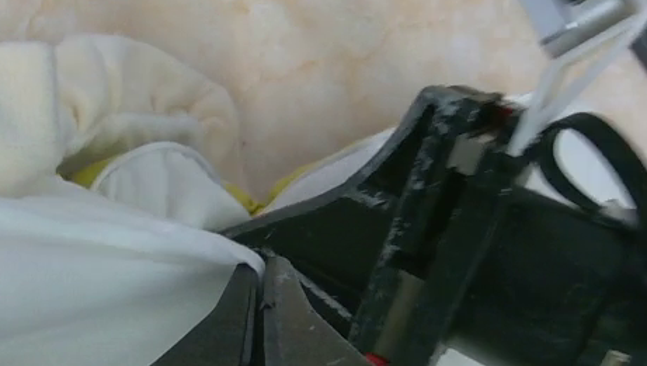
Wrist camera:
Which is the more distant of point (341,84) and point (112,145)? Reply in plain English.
Point (341,84) lies farther out.
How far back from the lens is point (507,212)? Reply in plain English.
18.1 cm from the camera.
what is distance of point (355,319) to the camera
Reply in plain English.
20.2 cm, roughly.
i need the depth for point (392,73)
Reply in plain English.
That's 41.6 cm.
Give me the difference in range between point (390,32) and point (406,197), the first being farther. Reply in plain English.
That's about 23.9 cm.
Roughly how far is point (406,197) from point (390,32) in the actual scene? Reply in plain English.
Around 26.3 cm, point to point.
